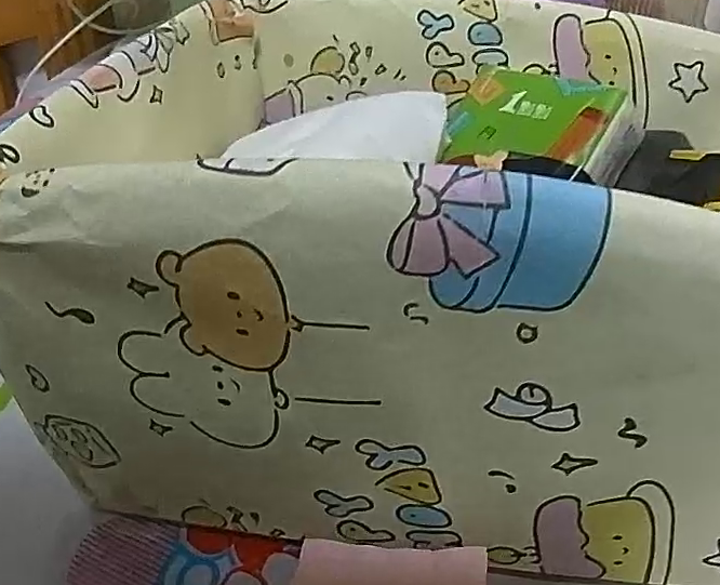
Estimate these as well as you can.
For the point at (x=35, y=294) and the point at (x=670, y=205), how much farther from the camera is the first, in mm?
22 millimetres.

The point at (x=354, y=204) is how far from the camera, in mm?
88 millimetres.

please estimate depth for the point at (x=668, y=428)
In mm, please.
101 millimetres.

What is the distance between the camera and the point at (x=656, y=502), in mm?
113 millimetres.

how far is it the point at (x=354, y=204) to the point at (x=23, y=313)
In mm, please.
62 millimetres.

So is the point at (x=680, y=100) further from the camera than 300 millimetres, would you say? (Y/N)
N.

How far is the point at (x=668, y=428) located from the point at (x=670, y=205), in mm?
40 millimetres.

